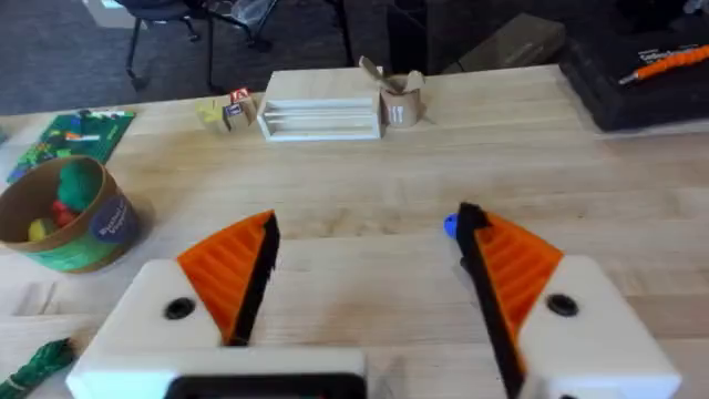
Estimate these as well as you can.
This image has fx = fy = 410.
> Tell me if the dark-green vegetable at (40, 360) is nearer to the camera than 20 cm. Write 1 for yes and 0 for no.
0
> Please tell me the depth of the point at (127, 234) as seen from the camera. In centimeters, please.
Maybe 55.0 cm.
> How far away does the pale wooden rack at (321, 111) sit from the point where this was shot? In centimeters, please.
Somewhere near 63.2 cm.
> I want the one farther from the camera, the point at (419, 252) or the point at (260, 171).
The point at (260, 171) lies farther out.
